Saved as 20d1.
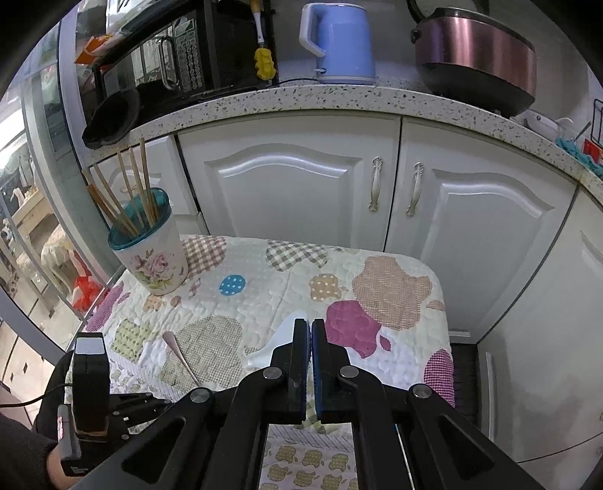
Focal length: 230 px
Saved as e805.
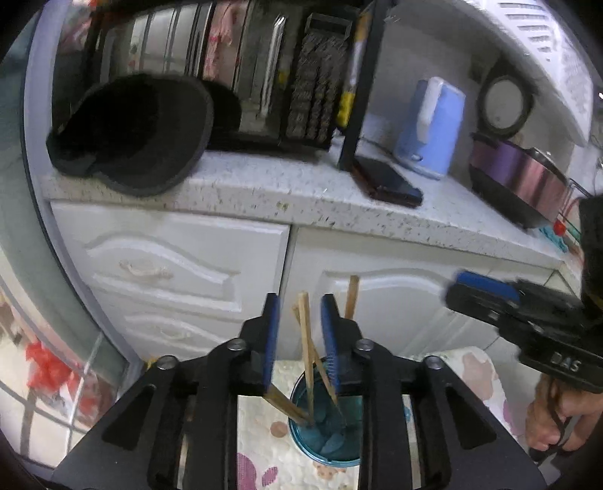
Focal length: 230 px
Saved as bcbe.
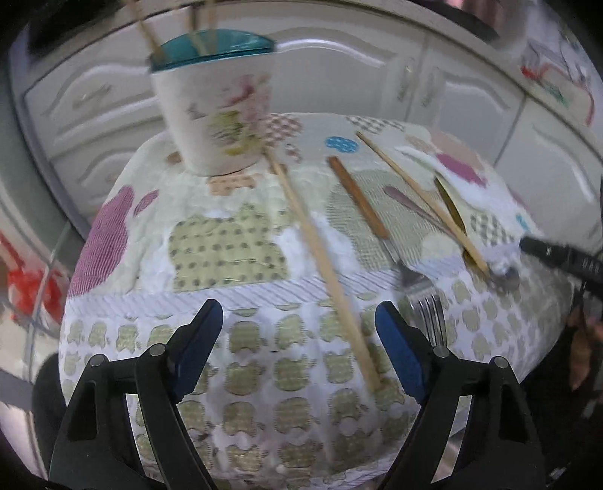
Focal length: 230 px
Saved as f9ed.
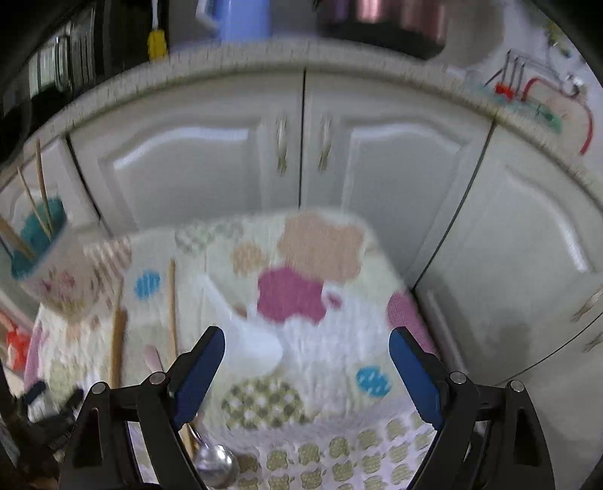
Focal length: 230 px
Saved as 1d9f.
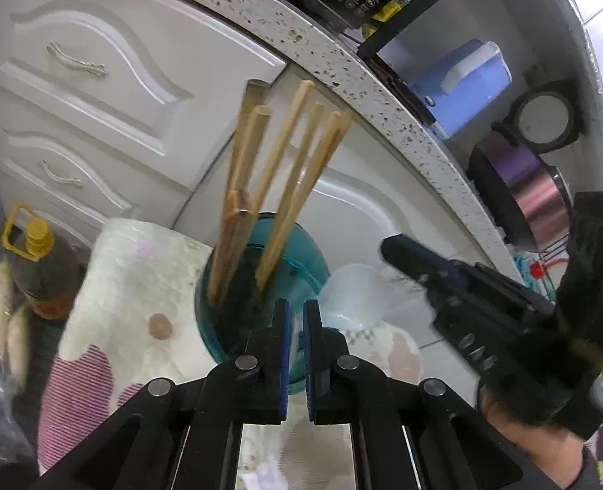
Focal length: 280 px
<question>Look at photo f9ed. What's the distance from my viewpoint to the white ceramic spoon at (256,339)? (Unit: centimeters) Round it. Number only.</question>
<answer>21</answer>
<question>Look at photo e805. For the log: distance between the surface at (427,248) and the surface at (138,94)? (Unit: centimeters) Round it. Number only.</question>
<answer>49</answer>
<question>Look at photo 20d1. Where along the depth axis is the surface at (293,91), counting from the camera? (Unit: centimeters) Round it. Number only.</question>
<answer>28</answer>
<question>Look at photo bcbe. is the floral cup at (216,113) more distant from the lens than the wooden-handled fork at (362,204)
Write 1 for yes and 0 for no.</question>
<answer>0</answer>
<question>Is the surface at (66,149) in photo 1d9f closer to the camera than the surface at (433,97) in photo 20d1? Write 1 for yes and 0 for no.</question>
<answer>0</answer>
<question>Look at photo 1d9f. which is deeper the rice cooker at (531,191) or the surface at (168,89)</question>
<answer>rice cooker at (531,191)</answer>
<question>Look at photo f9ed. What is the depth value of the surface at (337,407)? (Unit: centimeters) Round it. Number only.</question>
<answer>17</answer>
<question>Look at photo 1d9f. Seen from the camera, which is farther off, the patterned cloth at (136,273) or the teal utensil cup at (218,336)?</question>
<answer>patterned cloth</answer>
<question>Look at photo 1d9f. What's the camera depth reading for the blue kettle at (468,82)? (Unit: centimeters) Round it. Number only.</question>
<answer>42</answer>
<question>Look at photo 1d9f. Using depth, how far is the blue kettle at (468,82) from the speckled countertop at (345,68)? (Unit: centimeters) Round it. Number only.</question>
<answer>38</answer>
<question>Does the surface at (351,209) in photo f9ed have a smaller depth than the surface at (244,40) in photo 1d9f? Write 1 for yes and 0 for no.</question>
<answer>0</answer>
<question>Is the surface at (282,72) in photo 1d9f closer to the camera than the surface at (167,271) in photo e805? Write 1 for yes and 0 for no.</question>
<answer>1</answer>
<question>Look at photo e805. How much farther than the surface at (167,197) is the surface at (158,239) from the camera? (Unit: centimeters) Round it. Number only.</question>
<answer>4</answer>
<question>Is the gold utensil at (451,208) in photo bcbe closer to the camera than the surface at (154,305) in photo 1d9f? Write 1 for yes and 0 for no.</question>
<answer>1</answer>
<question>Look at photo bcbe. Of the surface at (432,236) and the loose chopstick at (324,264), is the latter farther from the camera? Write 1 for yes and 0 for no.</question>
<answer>0</answer>
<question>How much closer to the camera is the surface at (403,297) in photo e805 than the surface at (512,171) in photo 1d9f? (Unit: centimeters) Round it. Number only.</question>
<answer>11</answer>
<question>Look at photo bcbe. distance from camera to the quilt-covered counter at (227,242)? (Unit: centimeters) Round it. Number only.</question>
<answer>16</answer>
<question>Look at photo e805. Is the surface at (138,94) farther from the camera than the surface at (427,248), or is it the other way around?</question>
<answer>surface at (427,248)</answer>
